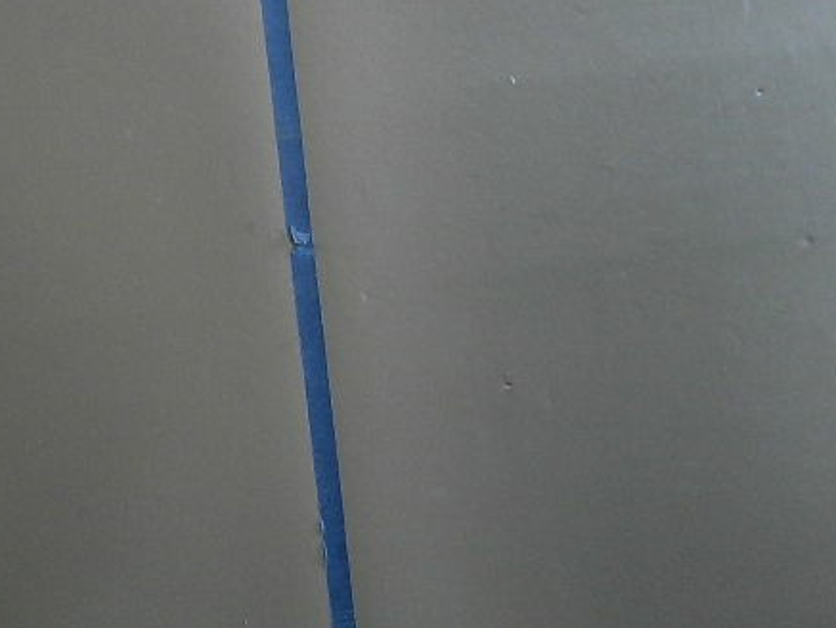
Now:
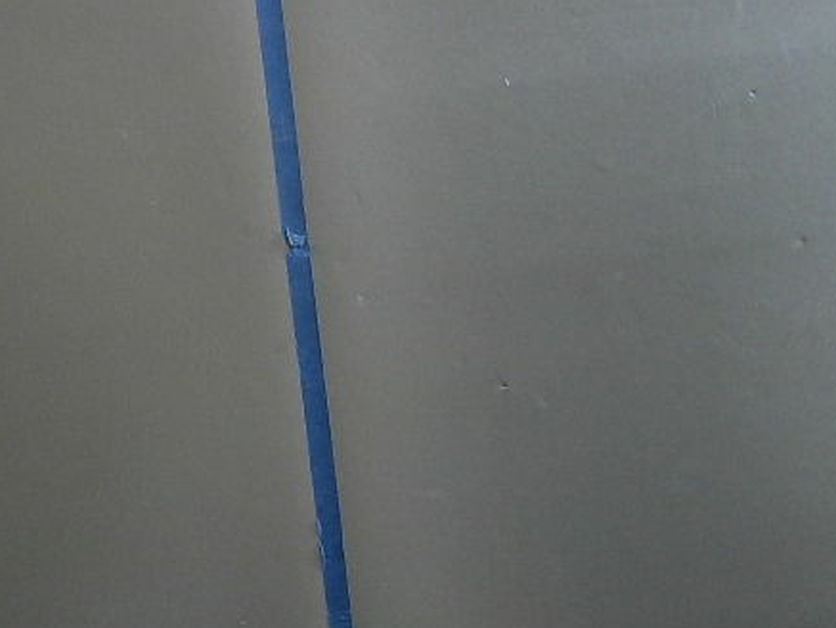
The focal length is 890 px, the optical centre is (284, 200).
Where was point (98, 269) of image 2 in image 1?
[102, 266]
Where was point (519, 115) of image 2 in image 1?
[524, 114]
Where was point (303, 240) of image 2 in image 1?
[307, 238]
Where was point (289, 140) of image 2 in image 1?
[294, 138]
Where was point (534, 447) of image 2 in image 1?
[538, 446]
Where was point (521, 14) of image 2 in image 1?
[527, 12]
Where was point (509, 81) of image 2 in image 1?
[515, 79]
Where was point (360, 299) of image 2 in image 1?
[364, 298]
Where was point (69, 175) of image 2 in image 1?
[73, 172]
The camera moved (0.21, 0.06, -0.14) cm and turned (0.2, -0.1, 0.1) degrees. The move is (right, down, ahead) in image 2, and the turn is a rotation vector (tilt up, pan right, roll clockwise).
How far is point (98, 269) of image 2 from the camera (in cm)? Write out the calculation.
In image 1: (102, 266)
Lens distortion: small
With the camera's turn undone = (102, 266) rotated by (-0.2, 0.1, -0.1) degrees = (104, 269)
Parallax in x = 104 - 98 = 6 px, too small to triangulate
Depth by eye ≈ 35.2 cm
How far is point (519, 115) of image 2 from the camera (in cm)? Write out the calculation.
In image 1: (524, 114)
Lens distortion: small
With the camera's turn undone = (524, 114) rotated by (-0.2, 0.1, -0.1) degrees = (525, 117)
Parallax in x = 525 - 519 = 6 px, too small to triangulate
Depth by eye ≈ 35.5 cm
